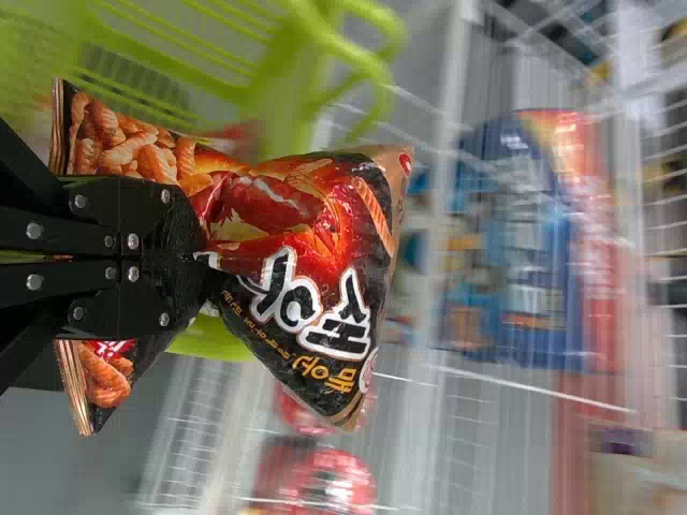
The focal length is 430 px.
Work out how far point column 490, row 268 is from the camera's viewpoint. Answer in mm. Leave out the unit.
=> 429
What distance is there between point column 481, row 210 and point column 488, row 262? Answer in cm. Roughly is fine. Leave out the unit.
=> 6
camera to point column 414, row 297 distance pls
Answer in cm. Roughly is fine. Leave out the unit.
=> 48
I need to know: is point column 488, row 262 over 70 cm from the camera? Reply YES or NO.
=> NO
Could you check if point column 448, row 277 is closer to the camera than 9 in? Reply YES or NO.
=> NO
